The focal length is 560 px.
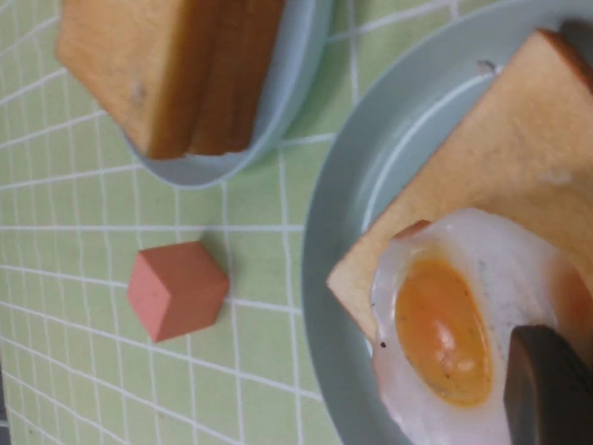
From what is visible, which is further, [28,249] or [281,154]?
[28,249]

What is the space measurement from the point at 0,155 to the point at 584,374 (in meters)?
0.634

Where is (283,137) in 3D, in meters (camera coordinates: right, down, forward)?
(-0.006, -0.040, 0.268)

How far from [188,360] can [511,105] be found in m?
0.272

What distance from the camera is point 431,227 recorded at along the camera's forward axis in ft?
0.483

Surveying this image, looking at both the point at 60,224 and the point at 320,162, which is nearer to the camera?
the point at 320,162

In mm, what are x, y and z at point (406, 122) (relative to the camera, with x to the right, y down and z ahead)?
(41, -37, 205)

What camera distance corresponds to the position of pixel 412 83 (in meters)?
0.195

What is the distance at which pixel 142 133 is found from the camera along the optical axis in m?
0.247

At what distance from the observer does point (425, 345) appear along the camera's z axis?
0.507ft

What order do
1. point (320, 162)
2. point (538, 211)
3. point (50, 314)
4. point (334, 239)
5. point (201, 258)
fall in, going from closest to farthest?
point (538, 211), point (334, 239), point (320, 162), point (201, 258), point (50, 314)

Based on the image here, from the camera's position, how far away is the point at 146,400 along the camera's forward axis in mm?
410

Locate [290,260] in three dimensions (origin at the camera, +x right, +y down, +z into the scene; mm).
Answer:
(-3, 19, 275)

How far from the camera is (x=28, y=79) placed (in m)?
0.527

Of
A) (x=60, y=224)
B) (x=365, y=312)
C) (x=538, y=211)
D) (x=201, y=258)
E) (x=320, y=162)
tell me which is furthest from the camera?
(x=60, y=224)

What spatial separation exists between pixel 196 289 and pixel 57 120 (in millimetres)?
263

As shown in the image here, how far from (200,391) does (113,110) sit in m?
0.180

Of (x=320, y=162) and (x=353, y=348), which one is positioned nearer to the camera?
(x=353, y=348)

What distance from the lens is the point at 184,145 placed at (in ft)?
0.834

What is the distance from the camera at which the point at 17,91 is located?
1.816 feet

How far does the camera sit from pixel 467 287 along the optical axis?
0.136 metres

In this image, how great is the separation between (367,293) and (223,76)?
0.114 metres
